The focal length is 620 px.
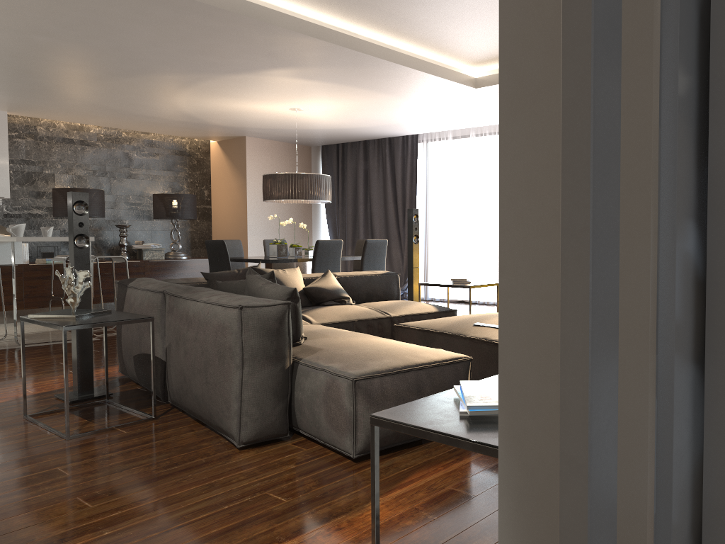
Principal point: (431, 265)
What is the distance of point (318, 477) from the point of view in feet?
8.43

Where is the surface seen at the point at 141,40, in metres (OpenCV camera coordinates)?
(-2.22, -1.73, 4.78)

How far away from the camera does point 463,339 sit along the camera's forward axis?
150 inches

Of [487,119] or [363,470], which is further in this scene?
[487,119]

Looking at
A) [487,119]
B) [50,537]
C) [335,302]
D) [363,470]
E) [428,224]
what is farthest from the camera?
[428,224]

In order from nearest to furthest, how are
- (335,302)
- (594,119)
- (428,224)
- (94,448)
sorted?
(594,119) < (94,448) < (335,302) < (428,224)

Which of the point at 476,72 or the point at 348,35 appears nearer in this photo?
the point at 348,35

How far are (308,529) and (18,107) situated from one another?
7224mm

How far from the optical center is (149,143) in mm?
9122

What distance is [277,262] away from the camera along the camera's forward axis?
259 inches

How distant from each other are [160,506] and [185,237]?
7.94m

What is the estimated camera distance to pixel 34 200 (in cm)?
800

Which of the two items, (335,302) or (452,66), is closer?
(335,302)

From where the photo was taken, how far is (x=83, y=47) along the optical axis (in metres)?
4.94

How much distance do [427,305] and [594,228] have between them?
15.3 ft

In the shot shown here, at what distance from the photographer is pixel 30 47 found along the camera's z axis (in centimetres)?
495

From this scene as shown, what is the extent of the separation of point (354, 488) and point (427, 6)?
3522mm

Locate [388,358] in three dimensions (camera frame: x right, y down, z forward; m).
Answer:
(-0.20, 0.44, 2.99)

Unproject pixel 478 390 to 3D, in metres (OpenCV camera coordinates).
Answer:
(0.12, 0.32, 1.59)

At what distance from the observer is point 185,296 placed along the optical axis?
3.43m

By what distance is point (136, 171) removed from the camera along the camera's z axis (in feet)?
29.5

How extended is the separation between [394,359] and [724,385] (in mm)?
2320

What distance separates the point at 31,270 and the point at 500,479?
7.99 metres
